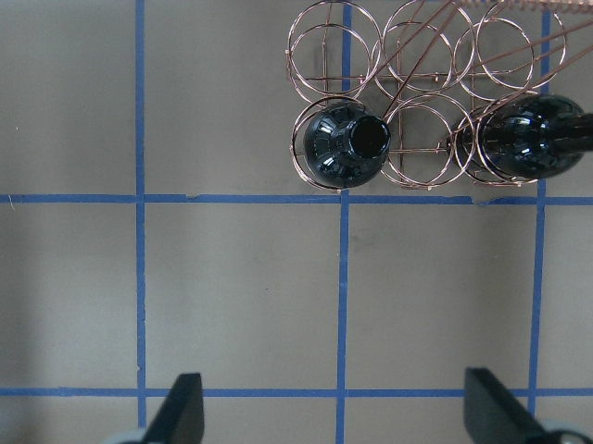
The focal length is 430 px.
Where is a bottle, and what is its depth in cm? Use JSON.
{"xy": [346, 139], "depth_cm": 26.1}
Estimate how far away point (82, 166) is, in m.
0.506
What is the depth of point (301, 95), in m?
0.464
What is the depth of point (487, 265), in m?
0.519
